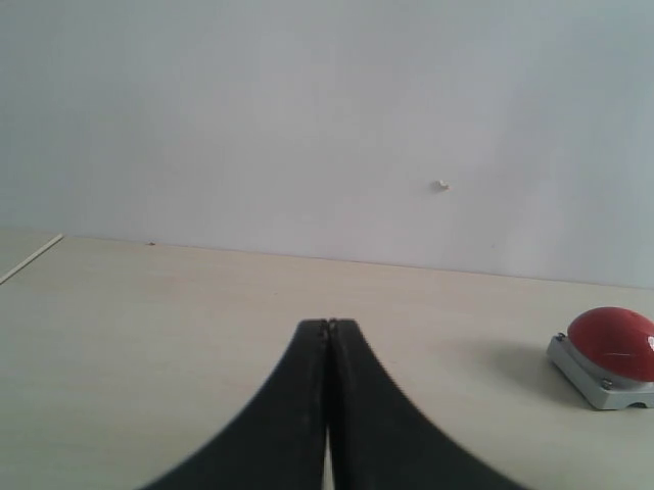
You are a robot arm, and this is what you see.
Prompt: Do I correct left or right to get aligned with the red button?
Response: Right.

Prompt: Along the gripper's forward direction, how far do the fingertips have left to the red button? I need it in inches.
Response: 11.6 inches.

